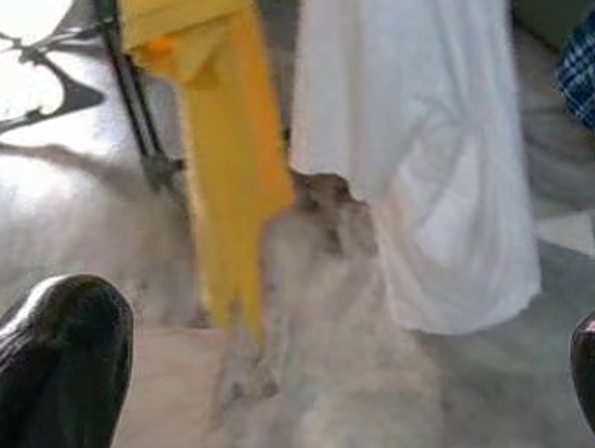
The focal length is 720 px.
- 3D dist point (325,283) to point (504,125): 17.1in
- distance camera to point (39,216): 50.5in
- lens-to-point (325,283) distance: 42.2in
- point (392,324) observed depth: 39.4in
- point (293,436) distance from viewpoint: 35.1in
